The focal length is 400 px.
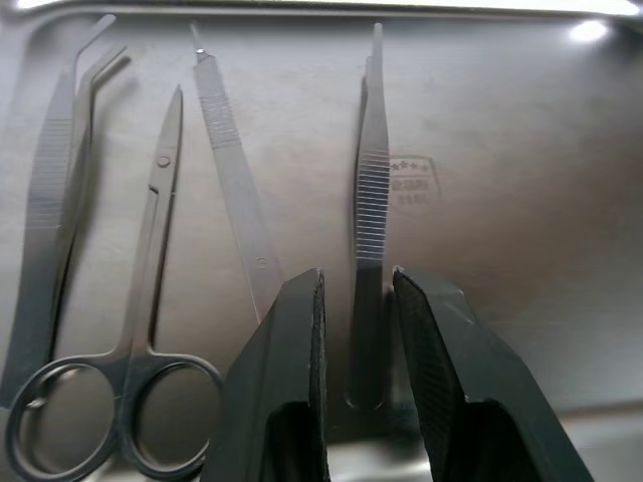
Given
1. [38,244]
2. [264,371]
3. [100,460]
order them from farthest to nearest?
[38,244]
[100,460]
[264,371]

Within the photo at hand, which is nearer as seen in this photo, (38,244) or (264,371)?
(264,371)

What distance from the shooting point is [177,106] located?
0.422 ft

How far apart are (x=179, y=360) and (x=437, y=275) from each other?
64 millimetres

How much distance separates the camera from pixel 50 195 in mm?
111

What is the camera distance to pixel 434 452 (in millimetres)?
71

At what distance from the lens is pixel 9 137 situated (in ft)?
0.395

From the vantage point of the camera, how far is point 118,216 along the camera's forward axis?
0.110m

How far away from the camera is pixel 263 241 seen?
11.1cm

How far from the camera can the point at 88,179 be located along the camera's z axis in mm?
115

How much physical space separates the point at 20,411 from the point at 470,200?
13.0cm

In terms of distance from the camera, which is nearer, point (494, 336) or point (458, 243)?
point (494, 336)

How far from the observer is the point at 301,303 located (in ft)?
0.260

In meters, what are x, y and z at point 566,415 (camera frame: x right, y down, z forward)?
(0.060, 0.044, 0.097)

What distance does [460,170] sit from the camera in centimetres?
12.9

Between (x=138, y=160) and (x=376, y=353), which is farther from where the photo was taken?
(x=138, y=160)

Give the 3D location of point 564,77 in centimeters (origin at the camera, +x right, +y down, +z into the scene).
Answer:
(9.7, -6.5, 15.7)

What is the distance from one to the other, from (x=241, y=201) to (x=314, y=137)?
0.033 m

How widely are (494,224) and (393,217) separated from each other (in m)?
0.033

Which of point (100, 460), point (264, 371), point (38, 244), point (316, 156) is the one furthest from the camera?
point (316, 156)

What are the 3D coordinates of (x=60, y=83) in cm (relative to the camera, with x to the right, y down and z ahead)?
(-8.6, -5.1, 12.8)

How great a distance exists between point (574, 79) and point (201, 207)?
153mm

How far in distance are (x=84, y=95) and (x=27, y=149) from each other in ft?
0.080
